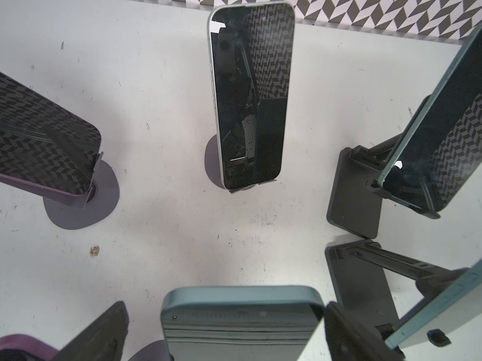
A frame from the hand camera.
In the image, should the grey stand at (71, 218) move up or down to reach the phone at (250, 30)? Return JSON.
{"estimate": "up"}
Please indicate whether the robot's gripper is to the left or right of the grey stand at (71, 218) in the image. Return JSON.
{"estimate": "right"}
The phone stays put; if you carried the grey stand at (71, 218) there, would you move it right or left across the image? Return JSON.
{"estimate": "right"}
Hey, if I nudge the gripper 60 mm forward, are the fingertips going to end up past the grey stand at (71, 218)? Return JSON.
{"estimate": false}
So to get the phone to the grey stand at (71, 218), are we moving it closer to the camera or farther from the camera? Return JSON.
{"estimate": "farther"}
